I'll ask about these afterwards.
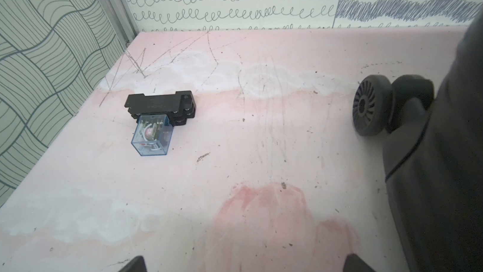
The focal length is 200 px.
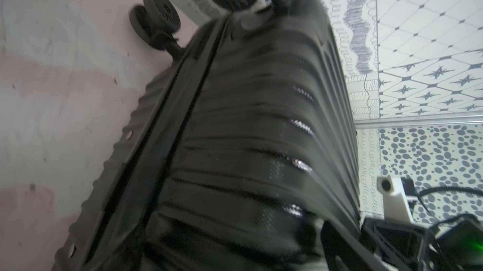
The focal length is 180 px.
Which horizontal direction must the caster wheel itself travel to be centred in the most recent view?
Right.
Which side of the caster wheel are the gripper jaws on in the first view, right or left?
Left.
